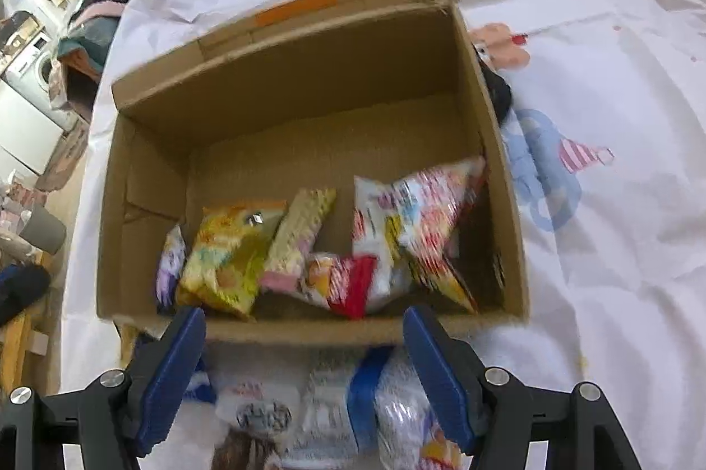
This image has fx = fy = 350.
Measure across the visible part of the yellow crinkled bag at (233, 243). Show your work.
Physical size ≈ 8.8 cm
Endpoints: (211, 308), (247, 204)
Size in the image = √((247 - 211)² + (308 - 204)²) = 110 px
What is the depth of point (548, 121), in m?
0.238
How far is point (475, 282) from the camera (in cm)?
20.1
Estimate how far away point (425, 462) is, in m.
0.161
